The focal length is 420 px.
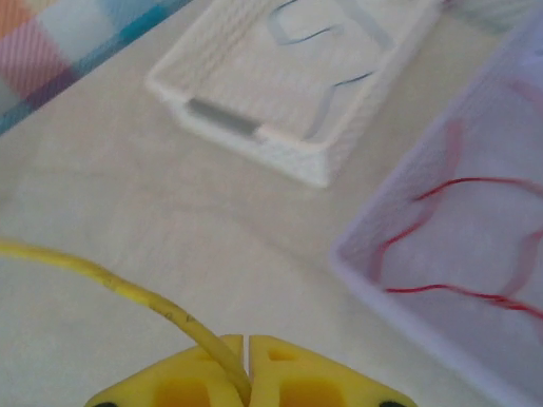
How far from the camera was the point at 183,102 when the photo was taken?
15.47 inches

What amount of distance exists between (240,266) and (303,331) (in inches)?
3.25

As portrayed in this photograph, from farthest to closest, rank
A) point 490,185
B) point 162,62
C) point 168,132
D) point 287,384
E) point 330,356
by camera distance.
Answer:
1. point 168,132
2. point 162,62
3. point 490,185
4. point 330,356
5. point 287,384

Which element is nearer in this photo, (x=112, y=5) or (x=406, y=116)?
(x=406, y=116)

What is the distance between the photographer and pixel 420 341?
0.333 metres

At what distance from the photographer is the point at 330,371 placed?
0.074 meters

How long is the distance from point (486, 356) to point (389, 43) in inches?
13.58

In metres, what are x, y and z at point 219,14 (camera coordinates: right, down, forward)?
(-0.058, -0.213, 0.461)

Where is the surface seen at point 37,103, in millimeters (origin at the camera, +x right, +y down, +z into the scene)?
(-354, -151, 599)

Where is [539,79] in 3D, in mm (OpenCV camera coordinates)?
(269, -125, 434)

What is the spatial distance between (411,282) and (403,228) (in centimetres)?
4.9

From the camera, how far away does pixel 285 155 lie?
1.277 feet

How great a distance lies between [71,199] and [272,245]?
243 millimetres

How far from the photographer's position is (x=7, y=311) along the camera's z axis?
40.3cm

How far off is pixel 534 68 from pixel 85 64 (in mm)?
583

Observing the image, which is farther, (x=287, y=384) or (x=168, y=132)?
(x=168, y=132)

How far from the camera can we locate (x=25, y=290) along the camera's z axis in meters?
0.411

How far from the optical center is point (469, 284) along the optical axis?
0.350m

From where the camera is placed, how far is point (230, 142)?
17.41 inches

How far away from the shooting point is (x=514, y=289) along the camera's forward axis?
34.3 centimetres

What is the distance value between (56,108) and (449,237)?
1.645 feet

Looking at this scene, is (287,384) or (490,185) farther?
(490,185)

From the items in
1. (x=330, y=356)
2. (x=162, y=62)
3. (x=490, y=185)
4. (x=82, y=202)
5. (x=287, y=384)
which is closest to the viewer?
(x=287, y=384)
